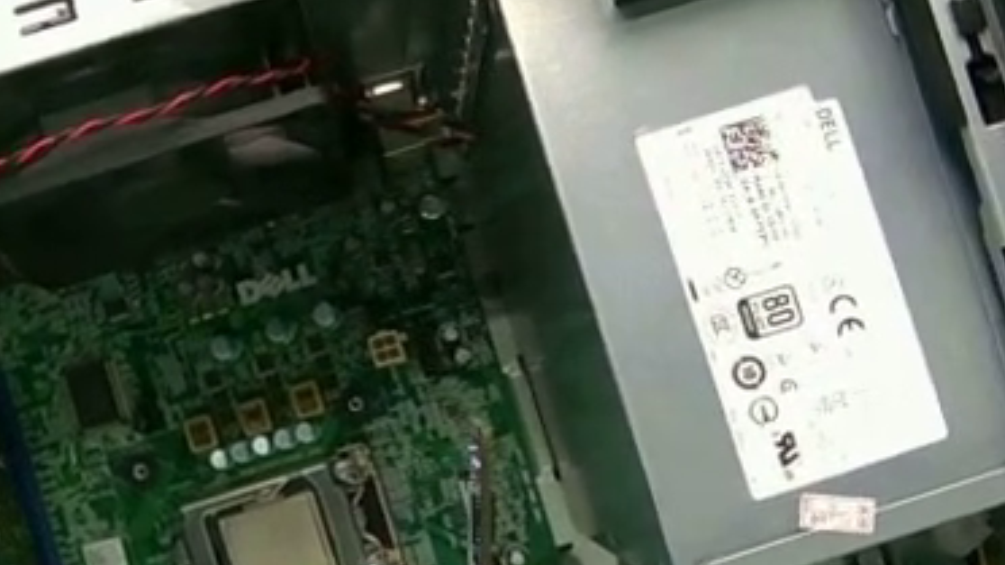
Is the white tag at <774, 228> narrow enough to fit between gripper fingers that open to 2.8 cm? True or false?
false
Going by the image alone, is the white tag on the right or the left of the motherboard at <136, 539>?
right
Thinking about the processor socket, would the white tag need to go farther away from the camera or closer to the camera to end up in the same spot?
farther
